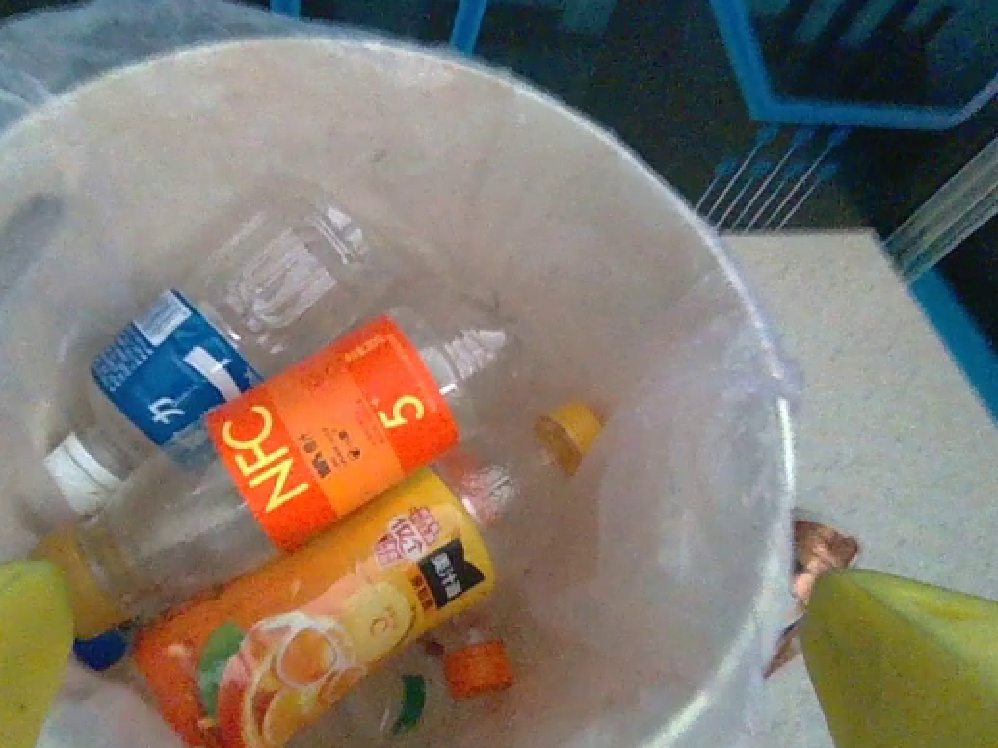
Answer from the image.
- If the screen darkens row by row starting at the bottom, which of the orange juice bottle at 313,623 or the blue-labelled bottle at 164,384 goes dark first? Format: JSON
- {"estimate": "the orange juice bottle"}
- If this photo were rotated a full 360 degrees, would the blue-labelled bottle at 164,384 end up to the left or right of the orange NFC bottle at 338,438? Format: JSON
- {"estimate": "left"}
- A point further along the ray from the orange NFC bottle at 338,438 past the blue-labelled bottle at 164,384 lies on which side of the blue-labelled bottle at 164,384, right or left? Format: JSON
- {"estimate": "left"}
